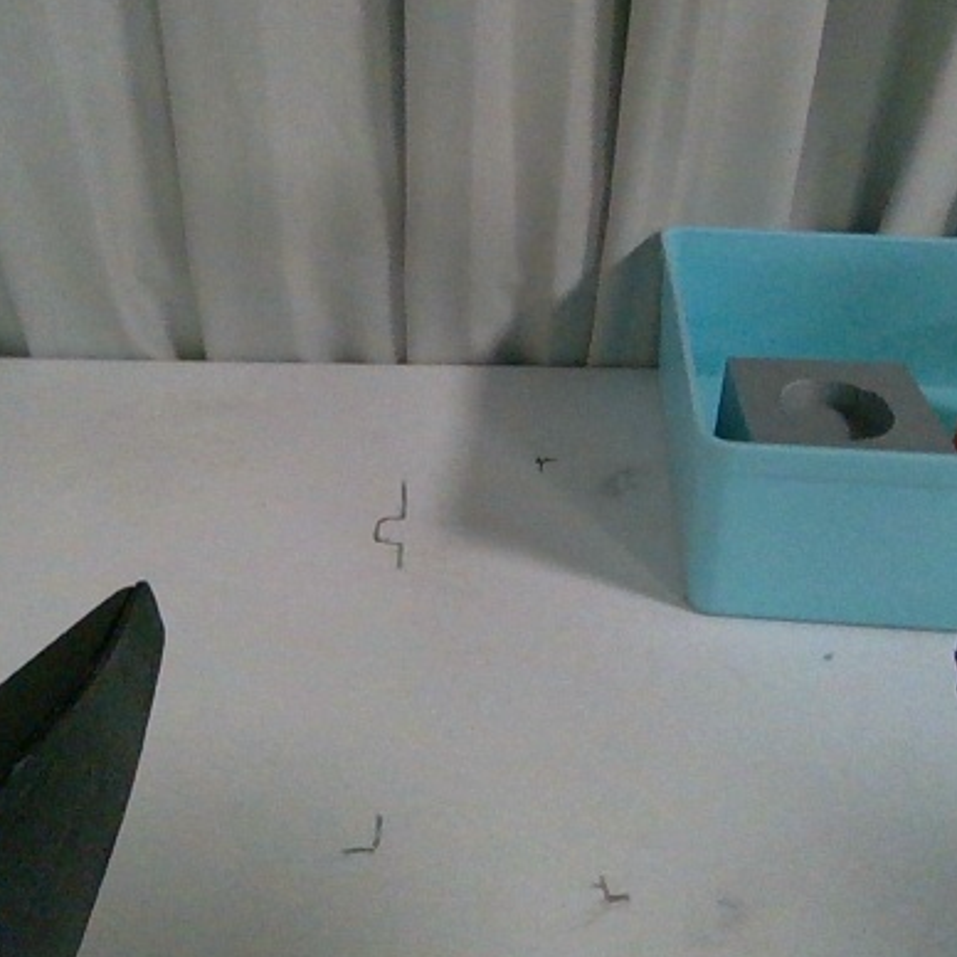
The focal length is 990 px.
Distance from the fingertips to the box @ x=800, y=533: 35.3 centimetres.
